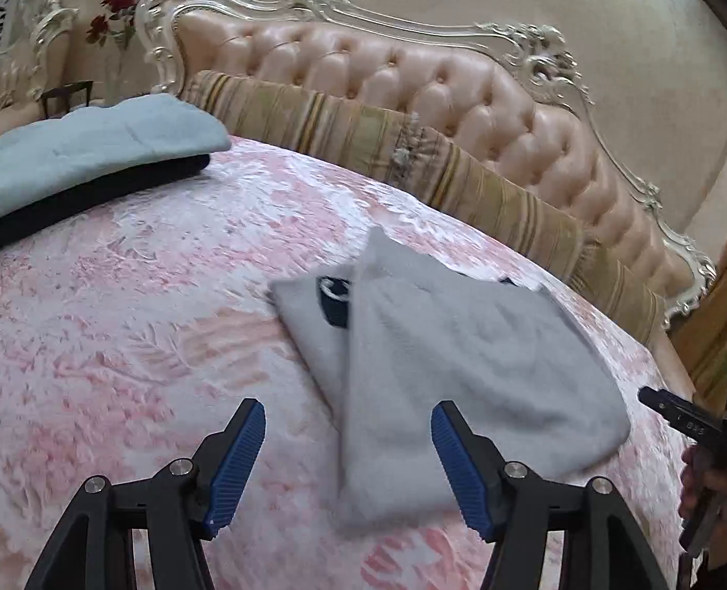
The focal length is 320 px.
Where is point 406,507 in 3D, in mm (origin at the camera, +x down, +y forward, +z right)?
(113, 143, 25)

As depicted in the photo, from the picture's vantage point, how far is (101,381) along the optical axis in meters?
0.129

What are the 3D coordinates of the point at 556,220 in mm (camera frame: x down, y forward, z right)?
(-198, 688, 486)

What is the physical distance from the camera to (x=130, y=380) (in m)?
0.139

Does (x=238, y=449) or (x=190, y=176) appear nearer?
(x=238, y=449)

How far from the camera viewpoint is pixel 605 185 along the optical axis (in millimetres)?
763

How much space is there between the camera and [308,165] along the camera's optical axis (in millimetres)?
406

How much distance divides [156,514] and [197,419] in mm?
104

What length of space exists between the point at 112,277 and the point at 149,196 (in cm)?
11.3

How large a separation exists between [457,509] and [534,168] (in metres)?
0.865

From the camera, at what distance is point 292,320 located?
20.0cm

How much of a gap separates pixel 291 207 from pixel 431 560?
32.0 centimetres

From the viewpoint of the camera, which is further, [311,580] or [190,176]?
[190,176]

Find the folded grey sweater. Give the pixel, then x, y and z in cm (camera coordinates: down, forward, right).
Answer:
[461,379], at (5.7, 20.7, 6.8)

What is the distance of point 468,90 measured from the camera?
0.686 m

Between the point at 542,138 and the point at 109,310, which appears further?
the point at 542,138

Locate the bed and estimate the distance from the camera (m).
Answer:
(119, 337), 0.151 m

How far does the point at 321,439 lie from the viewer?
6.39 inches

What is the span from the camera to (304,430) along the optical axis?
16.3cm
